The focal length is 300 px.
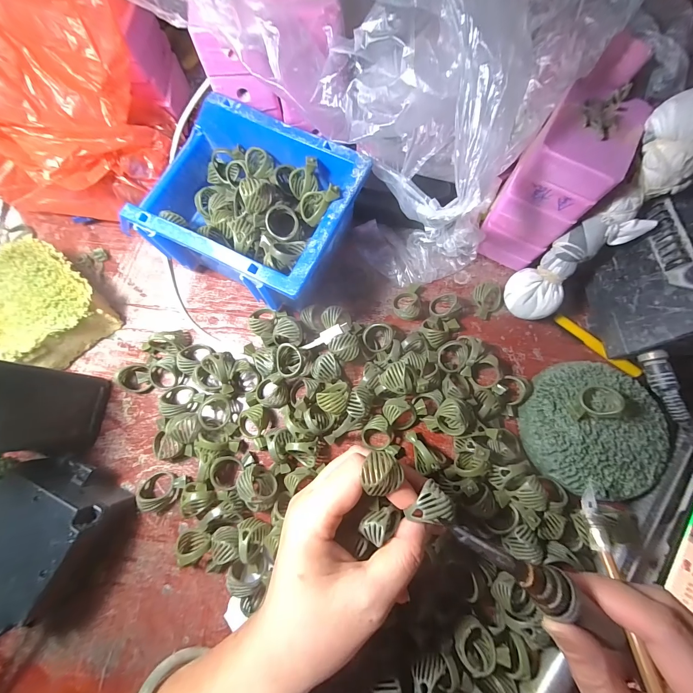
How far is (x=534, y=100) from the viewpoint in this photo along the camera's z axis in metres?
0.222

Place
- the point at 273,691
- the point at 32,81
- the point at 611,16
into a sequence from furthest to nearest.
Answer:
the point at 32,81
the point at 611,16
the point at 273,691

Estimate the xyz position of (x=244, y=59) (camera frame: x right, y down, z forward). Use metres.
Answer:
(-0.066, -0.186, 0.197)

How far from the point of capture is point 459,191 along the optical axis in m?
0.183

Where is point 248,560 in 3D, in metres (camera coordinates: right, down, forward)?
(-0.069, 0.150, 0.214)

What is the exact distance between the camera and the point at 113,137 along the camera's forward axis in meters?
0.250

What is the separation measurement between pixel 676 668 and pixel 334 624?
0.516 ft

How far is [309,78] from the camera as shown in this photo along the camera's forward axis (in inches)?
8.36

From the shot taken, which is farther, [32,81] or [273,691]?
[32,81]

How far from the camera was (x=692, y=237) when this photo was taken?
0.665ft

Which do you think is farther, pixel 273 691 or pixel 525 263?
pixel 525 263

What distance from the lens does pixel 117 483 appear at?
249 mm

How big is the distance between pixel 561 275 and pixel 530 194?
0.071 meters

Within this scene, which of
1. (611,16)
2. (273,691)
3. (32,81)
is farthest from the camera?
(32,81)

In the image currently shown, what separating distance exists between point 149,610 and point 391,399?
24.2 centimetres

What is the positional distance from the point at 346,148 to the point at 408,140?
0.181ft

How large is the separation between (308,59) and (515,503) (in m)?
0.345

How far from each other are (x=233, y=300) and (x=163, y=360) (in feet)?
0.256

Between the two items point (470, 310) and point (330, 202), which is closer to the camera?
point (330, 202)

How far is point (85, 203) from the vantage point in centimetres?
27.8

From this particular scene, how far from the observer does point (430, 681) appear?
191mm

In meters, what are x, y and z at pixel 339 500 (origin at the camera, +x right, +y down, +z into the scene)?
(-0.004, 0.082, 0.163)

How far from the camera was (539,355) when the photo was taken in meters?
0.272
